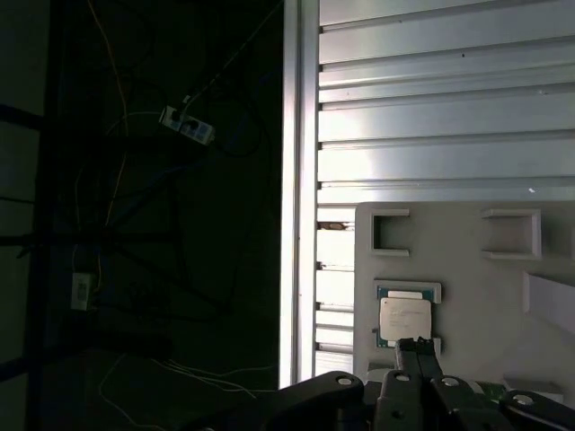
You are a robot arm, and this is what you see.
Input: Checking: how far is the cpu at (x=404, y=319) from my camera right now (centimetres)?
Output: Around 30.4 cm.
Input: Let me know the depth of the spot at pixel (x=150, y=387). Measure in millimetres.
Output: Around 1267 mm.
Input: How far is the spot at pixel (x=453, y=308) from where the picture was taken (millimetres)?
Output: Around 302 mm.
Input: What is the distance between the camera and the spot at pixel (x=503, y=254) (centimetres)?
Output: Around 27.3 cm.
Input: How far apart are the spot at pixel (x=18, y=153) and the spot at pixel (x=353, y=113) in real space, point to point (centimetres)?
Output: Around 142.5 cm.
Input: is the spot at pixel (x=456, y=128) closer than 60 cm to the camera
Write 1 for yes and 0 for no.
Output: 1
